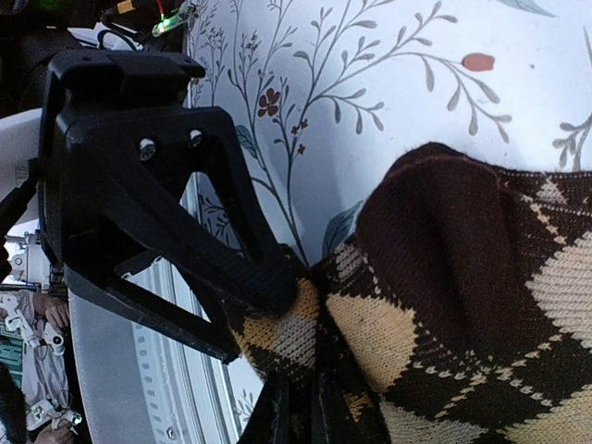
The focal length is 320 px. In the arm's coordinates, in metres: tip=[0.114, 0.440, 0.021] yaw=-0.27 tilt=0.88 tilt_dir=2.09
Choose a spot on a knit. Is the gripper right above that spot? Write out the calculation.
Knit: at (450, 309)
Spot straight below the gripper: (332, 367)
Gap right in the image ≈ 0.048 m
Gap up in the image ≈ 0.027 m
Image right, in the arm's axes = (cos(yaw), sin(yaw)) = (cos(-0.27), sin(-0.27)) = (0.964, -0.267)
Image up, in the arm's axes = (-sin(yaw), cos(yaw)) = (0.267, 0.964)
Move = gap right · image right + gap up · image up = 0.048 · (0.964, -0.267) + 0.027 · (0.267, 0.964) = (0.053, 0.013) m
New position = tip + move = (0.114, 0.440) + (0.053, 0.013) = (0.167, 0.453) m
Distance to move = √(0.053² + 0.013²) = 0.055 m
Lined up (within 0.02 m)? 0.055 ≥ 0.02, so no
